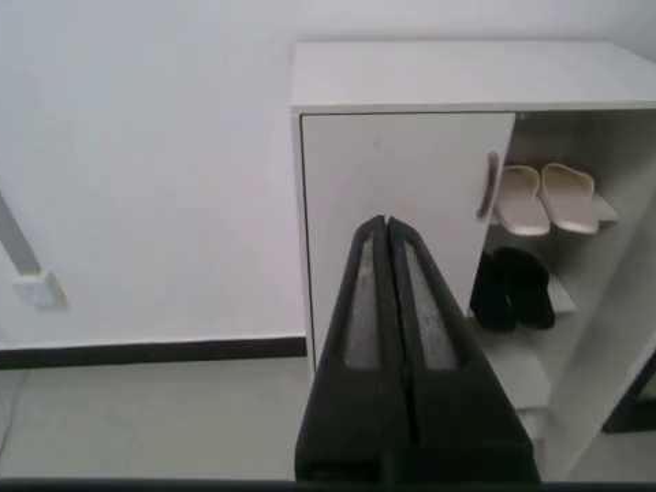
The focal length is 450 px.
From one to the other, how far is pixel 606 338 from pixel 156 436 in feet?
2.702

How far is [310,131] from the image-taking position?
1.416 ft

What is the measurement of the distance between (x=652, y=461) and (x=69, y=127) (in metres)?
1.188

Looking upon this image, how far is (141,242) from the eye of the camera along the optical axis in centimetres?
81.1

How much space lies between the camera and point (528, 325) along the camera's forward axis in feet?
2.252

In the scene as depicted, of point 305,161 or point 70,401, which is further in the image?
point 70,401

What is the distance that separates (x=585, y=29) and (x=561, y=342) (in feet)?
1.641

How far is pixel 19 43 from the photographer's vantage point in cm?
61.3

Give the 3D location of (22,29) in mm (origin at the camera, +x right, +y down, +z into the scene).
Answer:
(-396, -282, 604)

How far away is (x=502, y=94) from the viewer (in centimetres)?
44.2

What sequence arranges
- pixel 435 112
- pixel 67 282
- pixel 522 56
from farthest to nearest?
pixel 67 282, pixel 522 56, pixel 435 112

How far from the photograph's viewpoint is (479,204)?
0.501 m

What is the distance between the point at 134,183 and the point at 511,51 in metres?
0.596

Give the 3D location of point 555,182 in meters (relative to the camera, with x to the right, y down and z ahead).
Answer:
(0.325, -0.091, 0.626)

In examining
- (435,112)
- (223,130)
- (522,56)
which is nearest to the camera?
(435,112)

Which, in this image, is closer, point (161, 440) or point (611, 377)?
point (611, 377)

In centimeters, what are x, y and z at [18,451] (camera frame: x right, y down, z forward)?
(-59.0, 39.3, 87.8)

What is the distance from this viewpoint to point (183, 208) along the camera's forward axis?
77.3 centimetres

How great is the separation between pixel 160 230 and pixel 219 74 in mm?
298

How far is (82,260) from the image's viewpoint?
0.830 metres

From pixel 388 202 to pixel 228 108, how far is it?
1.058 feet

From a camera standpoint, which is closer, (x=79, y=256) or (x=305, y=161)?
(x=305, y=161)

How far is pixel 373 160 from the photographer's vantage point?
0.456 metres
